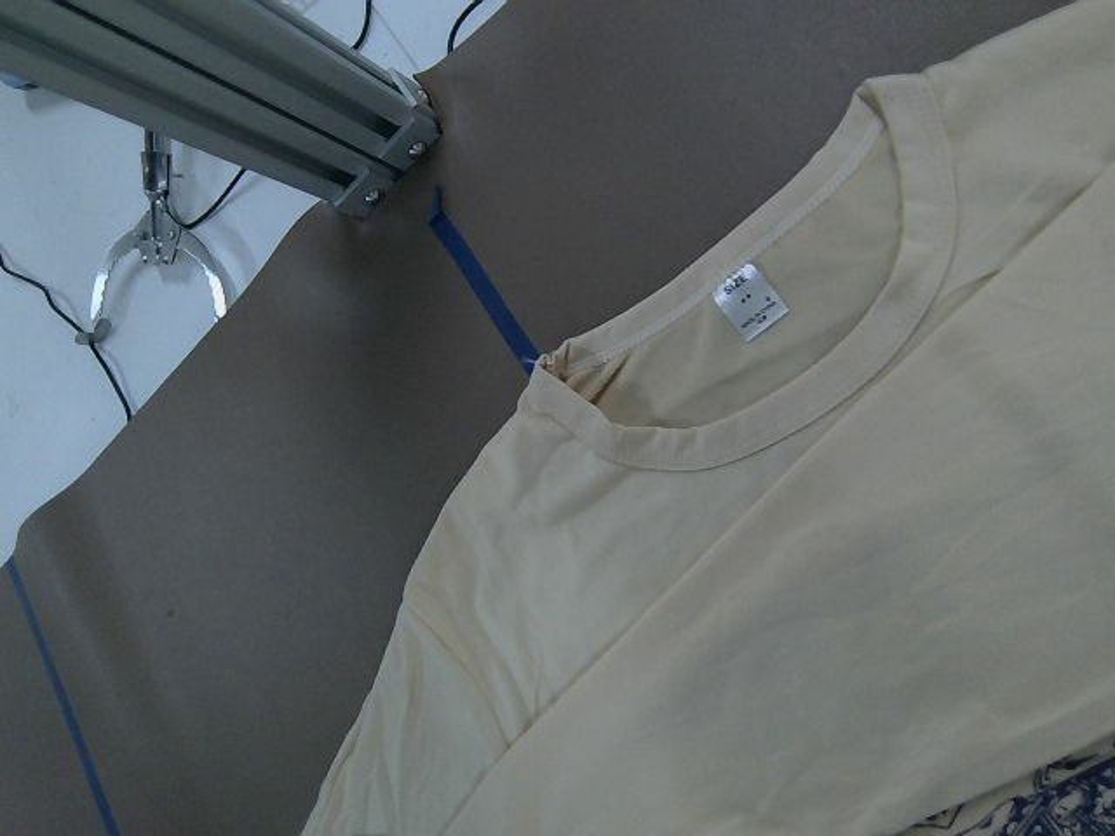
Would a finger opening of 0.91 centimetres be wide enough for the white neck label seen at (x=751, y=307)?
Answer:
Nope
which way does the aluminium frame post seen at (x=227, y=70) move in the image to get to the collar seen at (x=769, y=436), up or down?
Answer:
down
The aluminium frame post seen at (x=227, y=70) is fixed in place; which horizontal direction should the collar seen at (x=769, y=436) be shifted to reach it?
Answer:
left
How do I get the white neck label seen at (x=751, y=307) to the location of the aluminium frame post seen at (x=227, y=70)? Answer in camera directions: left/right, up/down, forward/back. I need it in cm. Count right and down and forward as positive.
Answer:
-20.2, -8.6, -2.4
